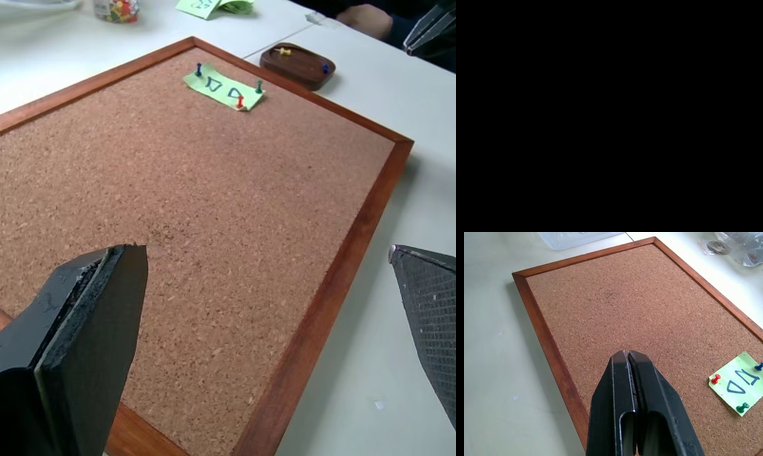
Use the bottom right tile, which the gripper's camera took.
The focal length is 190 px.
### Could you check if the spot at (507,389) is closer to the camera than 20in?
Yes.

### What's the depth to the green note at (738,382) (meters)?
Roughly 0.218m.

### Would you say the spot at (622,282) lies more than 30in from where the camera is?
No.

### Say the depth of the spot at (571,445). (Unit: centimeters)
Roughly 16.5cm.

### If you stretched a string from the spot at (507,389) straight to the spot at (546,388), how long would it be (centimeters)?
Roughly 4.1cm.

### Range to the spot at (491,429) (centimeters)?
Roughly 17.0cm.

